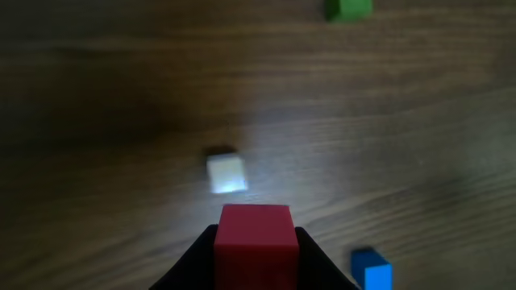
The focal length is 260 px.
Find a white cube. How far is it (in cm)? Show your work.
Position in the image: (227, 174)
Edge pixels: (224, 154), (228, 193)
Apparent size = √((228 − 224)² + (193 − 154)²) = 39 px
Real size ≈ 3.2 cm
Distance from the camera = focal length × real size ÷ apparent size = 260 × 3.2 ÷ 39 = 21.3 cm
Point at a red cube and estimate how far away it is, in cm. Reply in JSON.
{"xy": [255, 237], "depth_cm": 8.0}
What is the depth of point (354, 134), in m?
0.24
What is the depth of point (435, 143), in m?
0.25
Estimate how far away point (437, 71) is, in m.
0.25
